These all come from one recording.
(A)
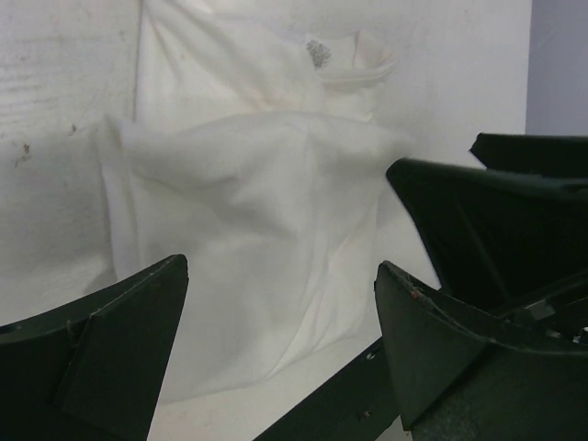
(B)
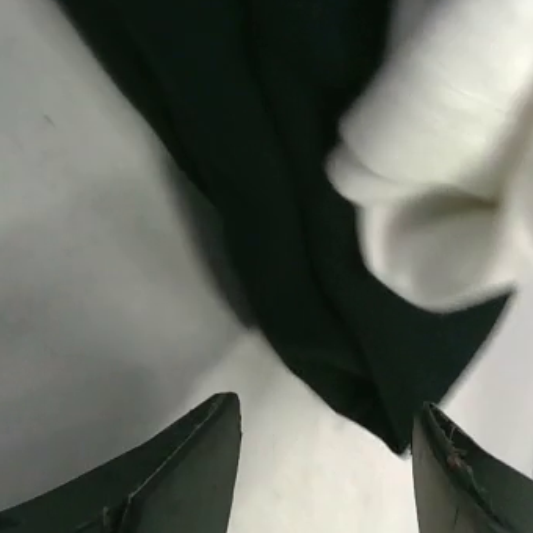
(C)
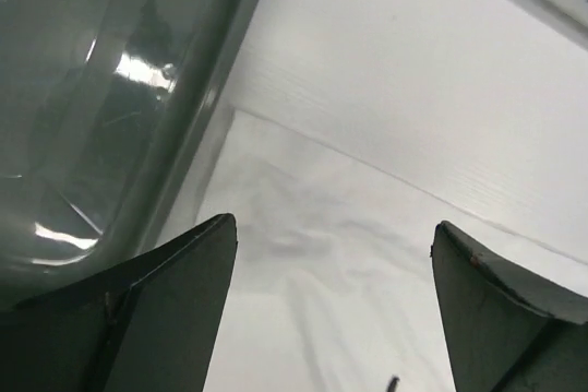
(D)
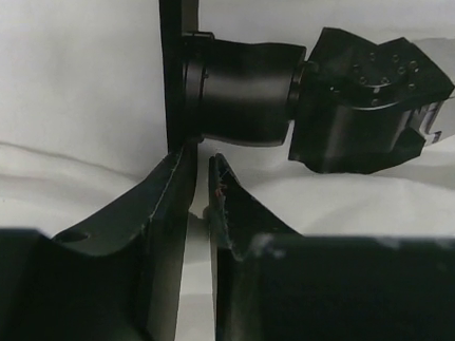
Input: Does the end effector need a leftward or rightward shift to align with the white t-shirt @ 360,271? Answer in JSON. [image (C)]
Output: {"value": "right"}
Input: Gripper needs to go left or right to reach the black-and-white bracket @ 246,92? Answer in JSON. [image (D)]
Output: {"value": "right"}
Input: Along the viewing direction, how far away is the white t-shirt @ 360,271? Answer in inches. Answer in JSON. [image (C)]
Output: {"value_in": 12.8}
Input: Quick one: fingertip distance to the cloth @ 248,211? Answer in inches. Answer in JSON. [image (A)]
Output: {"value_in": 2.5}
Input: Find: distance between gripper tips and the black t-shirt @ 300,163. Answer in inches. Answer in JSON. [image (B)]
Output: {"value_in": 2.3}
